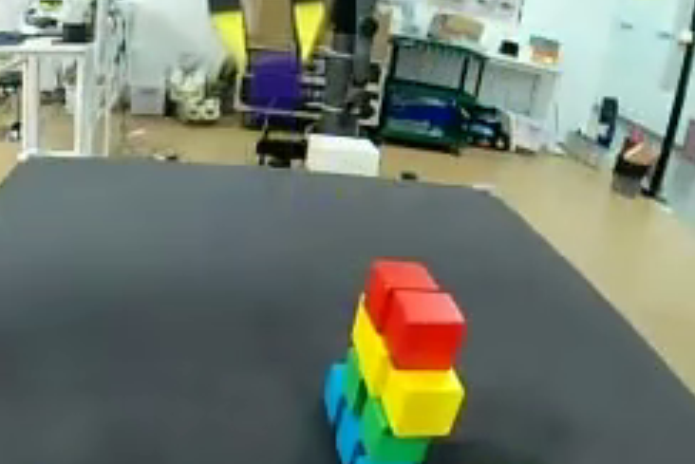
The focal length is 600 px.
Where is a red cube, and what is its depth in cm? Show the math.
Location: (428, 328)
Opposite edges: (421, 367), (427, 291)
Size in the image = sqrt((427 - 421)^2 + (367 - 291)^2) = 76 px
Real size ≈ 3.8 cm
Distance = focal length * real size / size in the image = 600 * 3.8 / 76 = 30.0 cm
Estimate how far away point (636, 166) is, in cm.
389.1
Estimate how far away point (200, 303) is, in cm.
49.3
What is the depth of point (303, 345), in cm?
45.8
